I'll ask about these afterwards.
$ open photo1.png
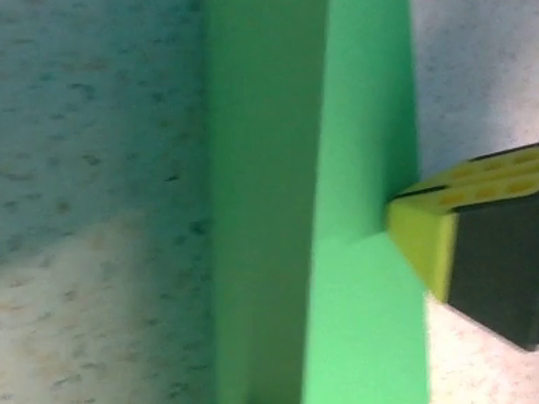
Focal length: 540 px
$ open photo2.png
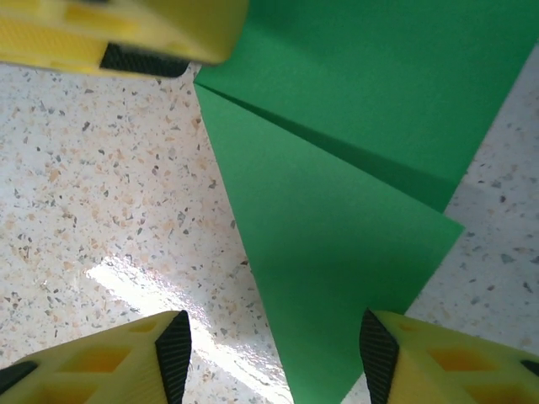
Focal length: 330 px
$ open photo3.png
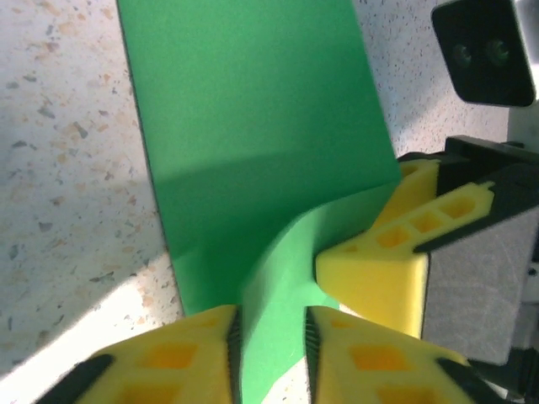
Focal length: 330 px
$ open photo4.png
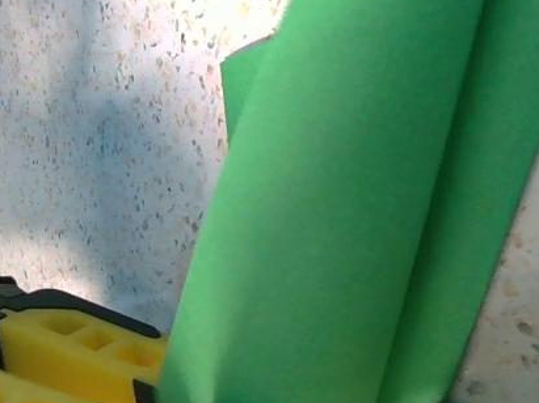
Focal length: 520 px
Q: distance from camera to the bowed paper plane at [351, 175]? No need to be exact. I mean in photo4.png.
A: 3 inches.
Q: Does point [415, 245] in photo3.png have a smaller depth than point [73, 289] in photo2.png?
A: Yep.
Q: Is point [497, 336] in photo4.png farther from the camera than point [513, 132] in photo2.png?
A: Nope.
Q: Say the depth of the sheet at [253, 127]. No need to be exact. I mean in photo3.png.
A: 5 inches.
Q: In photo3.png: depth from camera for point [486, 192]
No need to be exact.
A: 4 inches.
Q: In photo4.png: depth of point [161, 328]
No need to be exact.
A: 7 inches.
